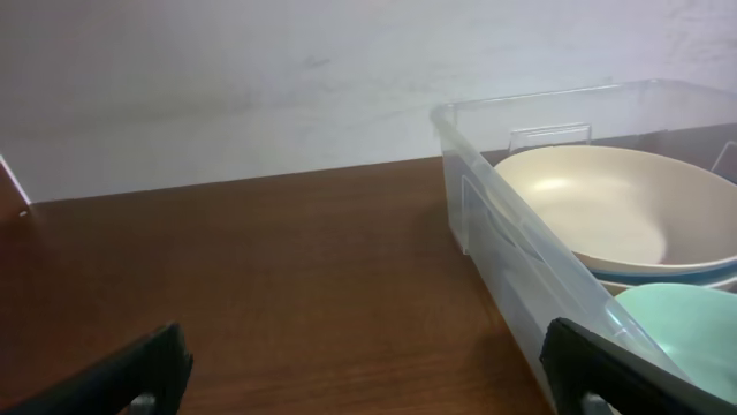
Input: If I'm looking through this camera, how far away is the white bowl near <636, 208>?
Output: 372mm
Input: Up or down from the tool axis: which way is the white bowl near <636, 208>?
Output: Down
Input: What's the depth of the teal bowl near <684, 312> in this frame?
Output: 235mm
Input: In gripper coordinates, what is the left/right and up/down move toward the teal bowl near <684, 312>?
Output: Right by 201mm, then down by 91mm
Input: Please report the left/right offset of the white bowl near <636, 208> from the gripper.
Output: Right by 269mm
